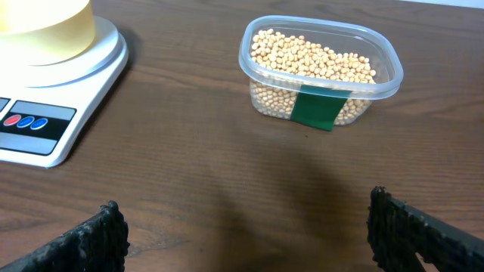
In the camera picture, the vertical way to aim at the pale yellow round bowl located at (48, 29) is up.
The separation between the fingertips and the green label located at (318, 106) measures 18 centimetres.
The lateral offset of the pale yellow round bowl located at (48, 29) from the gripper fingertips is 18 centimetres to the left.
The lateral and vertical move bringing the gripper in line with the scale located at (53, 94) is 20 centimetres to the left and 0 centimetres up.
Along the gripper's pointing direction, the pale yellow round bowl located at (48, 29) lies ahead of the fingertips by 18 centimetres.
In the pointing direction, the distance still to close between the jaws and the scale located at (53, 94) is 18 centimetres.
